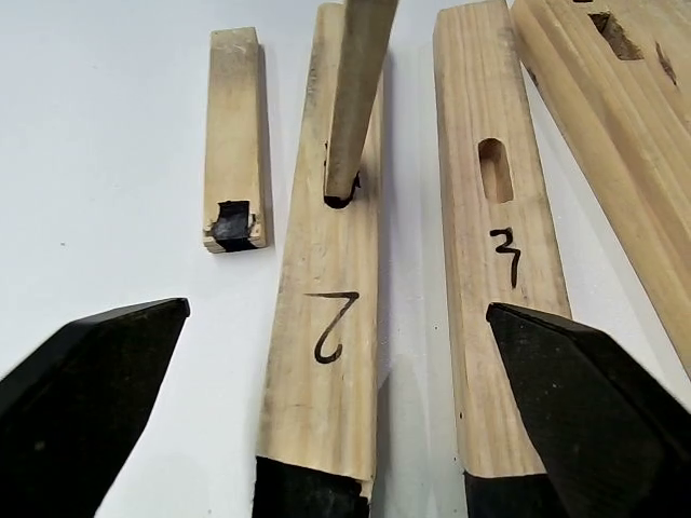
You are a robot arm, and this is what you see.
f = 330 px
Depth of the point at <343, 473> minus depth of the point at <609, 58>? -5.1 centimetres
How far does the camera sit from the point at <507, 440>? 11.0 centimetres
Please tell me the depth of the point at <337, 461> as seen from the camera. 10.8 centimetres
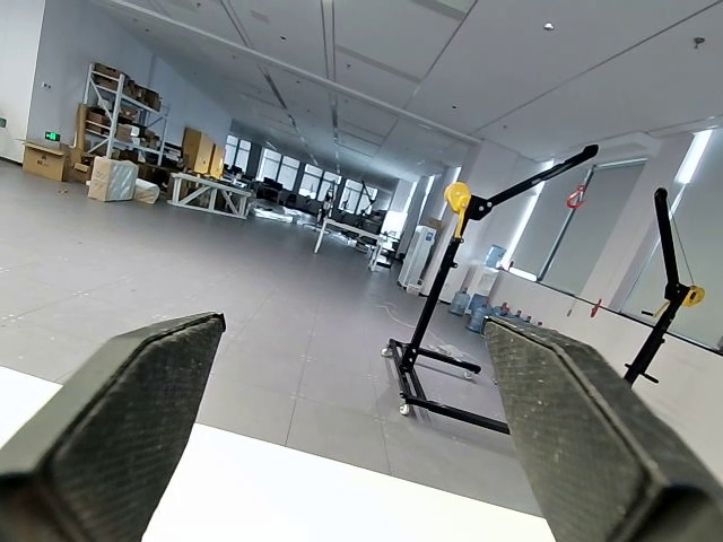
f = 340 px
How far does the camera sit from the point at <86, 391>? 5.8 centimetres
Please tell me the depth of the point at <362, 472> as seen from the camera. 43.7 centimetres
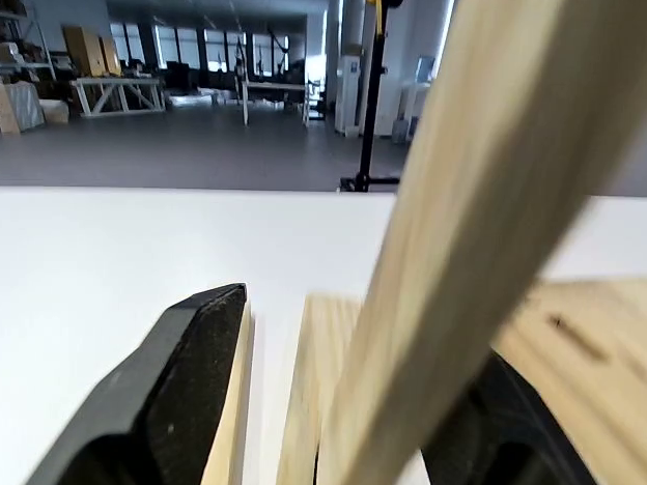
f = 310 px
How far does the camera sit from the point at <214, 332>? 7.3 centimetres
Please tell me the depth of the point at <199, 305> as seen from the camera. 7.2 centimetres
